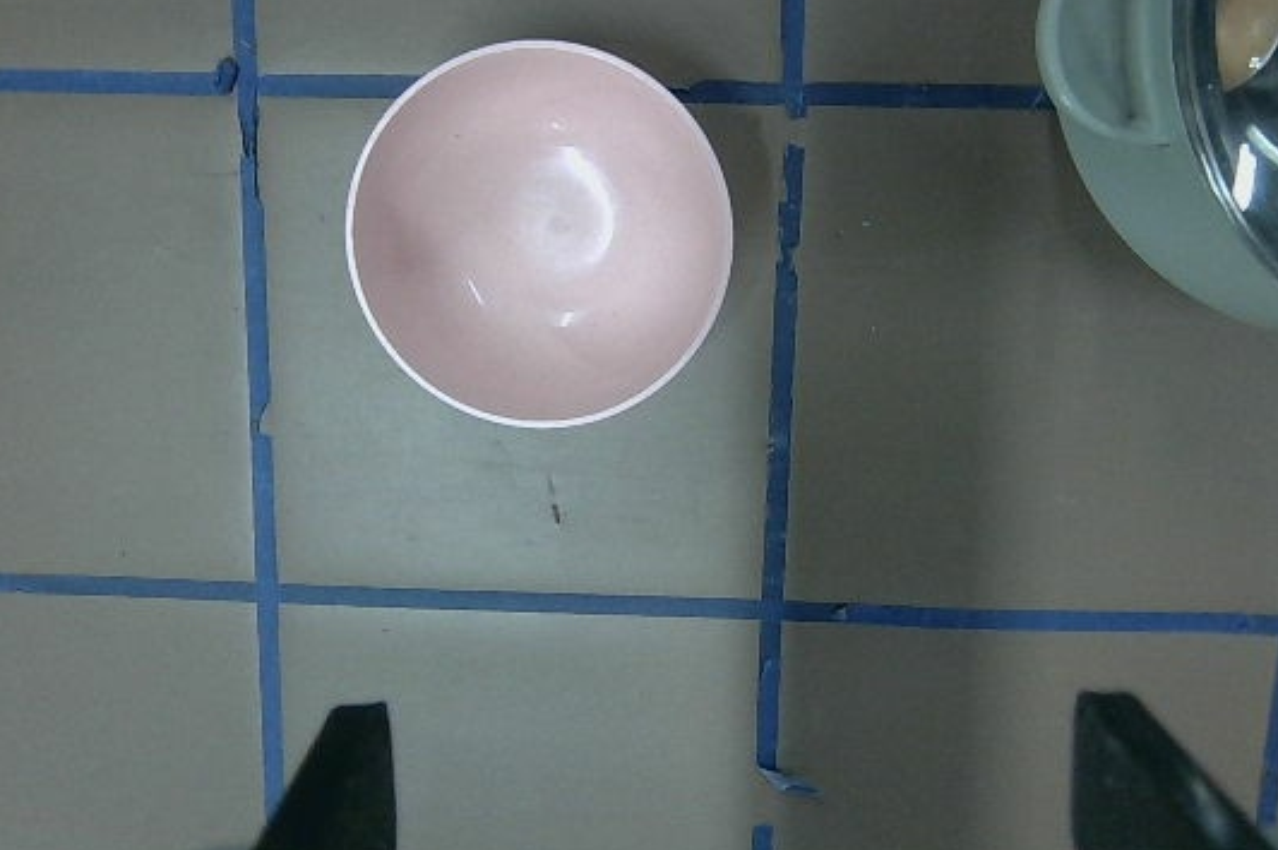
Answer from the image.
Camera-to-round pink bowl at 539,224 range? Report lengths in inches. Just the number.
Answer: 19.1
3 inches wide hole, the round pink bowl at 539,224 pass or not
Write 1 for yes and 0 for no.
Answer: 0
